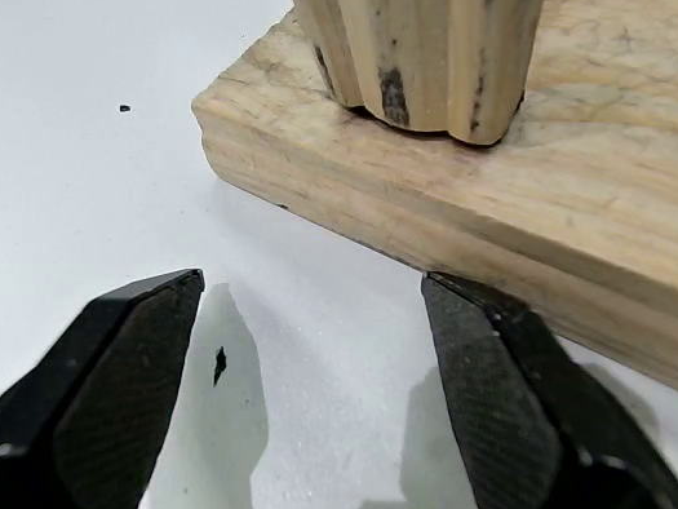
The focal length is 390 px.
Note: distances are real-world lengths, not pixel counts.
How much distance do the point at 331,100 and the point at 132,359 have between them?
75 millimetres

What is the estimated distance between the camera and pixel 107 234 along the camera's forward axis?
0.126m

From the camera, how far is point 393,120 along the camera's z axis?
9.1cm

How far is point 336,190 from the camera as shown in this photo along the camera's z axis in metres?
0.102

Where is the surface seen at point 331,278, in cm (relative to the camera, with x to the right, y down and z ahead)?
(-0.2, 0.7, 11.5)

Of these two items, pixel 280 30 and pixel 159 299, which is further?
pixel 280 30

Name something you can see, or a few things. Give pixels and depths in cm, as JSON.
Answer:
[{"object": "seat board", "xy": [606, 206], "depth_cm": 7.7}]

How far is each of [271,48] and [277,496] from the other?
0.382 ft

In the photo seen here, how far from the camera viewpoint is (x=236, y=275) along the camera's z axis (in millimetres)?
117

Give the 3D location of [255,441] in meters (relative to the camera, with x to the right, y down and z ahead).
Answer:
(-0.020, 0.045, 0.093)

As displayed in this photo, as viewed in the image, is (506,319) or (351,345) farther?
(351,345)

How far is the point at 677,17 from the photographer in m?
0.110

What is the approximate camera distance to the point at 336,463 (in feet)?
0.295

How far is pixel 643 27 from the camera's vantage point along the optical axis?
0.355 ft

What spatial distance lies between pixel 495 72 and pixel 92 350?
82 millimetres

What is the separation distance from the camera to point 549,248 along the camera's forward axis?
7.7cm

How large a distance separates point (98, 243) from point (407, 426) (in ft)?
0.357
